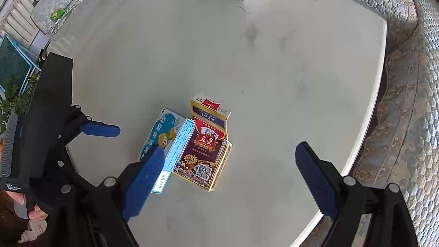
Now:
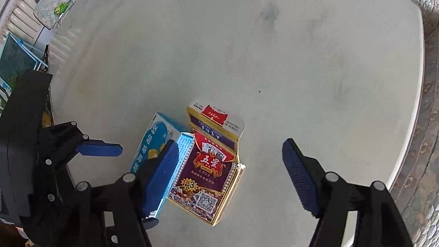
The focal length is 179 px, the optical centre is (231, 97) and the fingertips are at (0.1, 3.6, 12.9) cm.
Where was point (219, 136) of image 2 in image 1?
[214, 118]
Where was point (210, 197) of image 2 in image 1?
[206, 167]
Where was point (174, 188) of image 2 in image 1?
[179, 163]
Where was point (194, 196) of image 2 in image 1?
[194, 167]
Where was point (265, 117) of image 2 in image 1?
[247, 109]
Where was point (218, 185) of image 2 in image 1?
[212, 157]
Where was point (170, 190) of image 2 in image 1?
[175, 166]
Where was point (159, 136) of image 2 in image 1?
[168, 123]
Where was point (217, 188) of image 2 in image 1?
[212, 159]
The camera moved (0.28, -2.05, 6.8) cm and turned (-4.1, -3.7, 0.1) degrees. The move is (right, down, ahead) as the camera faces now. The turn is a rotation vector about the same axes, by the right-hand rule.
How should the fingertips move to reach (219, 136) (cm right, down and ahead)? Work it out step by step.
In image 1: (214, 118)
Lens distortion: small
Without the rotation = (214, 118) rotated by (4.1, 3.7, -0.1) degrees = (226, 105)
Parallax in y = 105 - 136 = -31 px
Pixels from centre = 105 - 97 = 8 px
Depth = (focal length * move down - pixels from centre * move ahead) / parallax = (179 * (-2.05) - 8 * 6.8) / (-31) = (-366.95 - 54.4) / (-31) = -421.35 / (-31) = 13.6 cm
Right of the camera = (x - centre x) * depth / focal length = (219 - 231) * 13.6 / 179 = -0.9 cm
Down from the camera = (y - centre y) * depth / focal length = (136 - 97) * 13.6 / 179 = 3.0 cm
Offset = (right, down, depth) - fingertips = (-0.9, 3.0, 13.6) - (0.1, 3.6, 12.9) = (-1.0, -0.6, 0.7) cm
Between the fingers? maybe
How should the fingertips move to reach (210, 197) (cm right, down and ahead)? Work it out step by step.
In image 1: (206, 167)
Lens distortion: too large to triangulate
Estimated depth ~ 14.4 cm
Right of the camera ~ -1.9 cm
Down from the camera ~ 9.2 cm
Offset = (right, down, depth) - fingertips = (-1.9, 9.2, 14.4) - (0.1, 3.6, 12.9) = (-2.0, 5.6, 1.5) cm
Between the fingers? no
